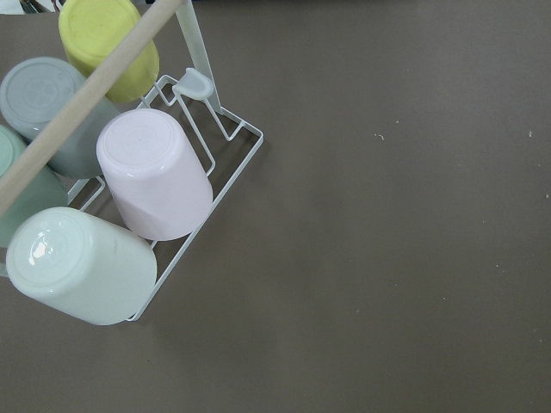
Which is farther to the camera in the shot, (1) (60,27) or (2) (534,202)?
(2) (534,202)

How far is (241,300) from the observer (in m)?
0.38

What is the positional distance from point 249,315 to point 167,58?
29.5 centimetres

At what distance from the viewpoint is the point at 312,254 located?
0.40 m

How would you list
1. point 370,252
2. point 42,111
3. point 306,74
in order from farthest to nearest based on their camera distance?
1. point 306,74
2. point 370,252
3. point 42,111

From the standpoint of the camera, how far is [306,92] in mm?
443

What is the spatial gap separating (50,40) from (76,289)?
35.1 cm

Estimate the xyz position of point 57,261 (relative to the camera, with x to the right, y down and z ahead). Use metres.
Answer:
(-0.125, 0.030, 0.228)

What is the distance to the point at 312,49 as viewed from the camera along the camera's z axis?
1.501 feet

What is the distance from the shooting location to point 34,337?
372 mm

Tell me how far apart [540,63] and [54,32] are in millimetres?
557

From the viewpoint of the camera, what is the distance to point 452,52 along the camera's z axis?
1.508 feet

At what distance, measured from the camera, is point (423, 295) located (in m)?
0.39

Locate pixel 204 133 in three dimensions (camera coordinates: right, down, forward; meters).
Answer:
(-0.076, -0.080, 0.428)

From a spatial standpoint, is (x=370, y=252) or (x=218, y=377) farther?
(x=370, y=252)

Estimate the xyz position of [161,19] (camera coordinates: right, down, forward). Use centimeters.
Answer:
(-7.7, -12.7, 26.9)

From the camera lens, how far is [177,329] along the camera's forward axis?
1.236 ft

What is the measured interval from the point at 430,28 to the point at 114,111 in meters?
0.37

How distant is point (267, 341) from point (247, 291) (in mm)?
50

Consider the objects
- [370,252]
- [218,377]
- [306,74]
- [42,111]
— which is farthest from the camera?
[306,74]

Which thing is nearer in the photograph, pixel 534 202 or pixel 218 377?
pixel 218 377

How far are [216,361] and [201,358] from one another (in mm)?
14

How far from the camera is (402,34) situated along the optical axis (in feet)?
1.52
